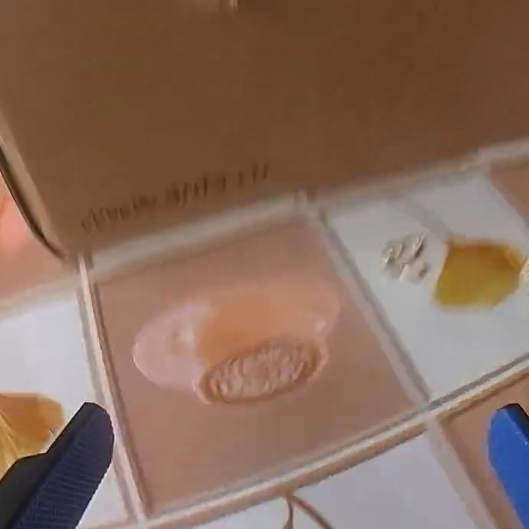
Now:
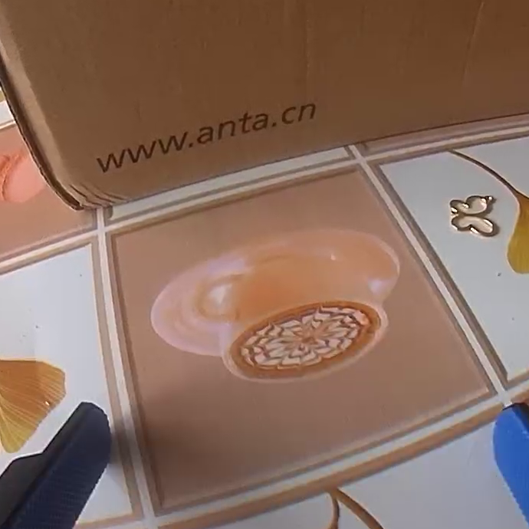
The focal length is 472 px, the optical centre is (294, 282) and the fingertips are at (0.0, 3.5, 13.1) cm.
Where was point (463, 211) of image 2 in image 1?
[397, 254]
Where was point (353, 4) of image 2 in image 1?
[300, 81]
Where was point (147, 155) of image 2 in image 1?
[123, 216]
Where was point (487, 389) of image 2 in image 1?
[413, 410]
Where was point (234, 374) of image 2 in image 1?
[204, 403]
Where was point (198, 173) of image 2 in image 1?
[166, 225]
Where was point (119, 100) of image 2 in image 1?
[98, 171]
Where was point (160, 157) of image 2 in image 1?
[134, 217]
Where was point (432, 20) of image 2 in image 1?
[371, 87]
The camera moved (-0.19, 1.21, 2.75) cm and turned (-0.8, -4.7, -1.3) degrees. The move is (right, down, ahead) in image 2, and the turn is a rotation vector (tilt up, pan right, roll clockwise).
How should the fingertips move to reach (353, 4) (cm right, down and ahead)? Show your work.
Same point in image 1: (300, 81)
Lens distortion: too large to triangulate
Estimated depth ≈ 12.3 cm
Right of the camera ≈ 1.8 cm
Down from the camera ≈ -8.4 cm
Offset = (right, down, depth) − fingertips = (1.8, -8.4, 12.3) − (0.0, 3.5, 13.1) = (1.8, -11.9, -0.8) cm
Between the fingers? no
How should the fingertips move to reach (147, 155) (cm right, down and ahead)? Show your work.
Same point in image 1: (123, 216)
Lens distortion: significant, but it mostly cancels in the depth
With the camera's turn undone = (123, 216) rotated by (0.8, 4.7, 1.3) degrees = (167, 208)
Parallax in y = 208 − 155 = 53 px
Pixels from centre = 208 − 282 = -74 px
Depth = (focal length × move down − pixels from centre × move ahead) ÷ parallax = (472 × 1.21 − (-74) × 2.75) ÷ 53 = (571.12 − (-203.5)) ÷ 53 = 774.62 ÷ 53 = 14.6 cm
Right of the camera ≈ -4.9 cm
Down from the camera ≈ -4.2 cm
Offset = (right, down, depth) − fingertips = (-4.9, -4.2, 14.6) − (0.0, 3.5, 13.1) = (-4.9, -7.7, 1.5) cm
Between the fingers? no
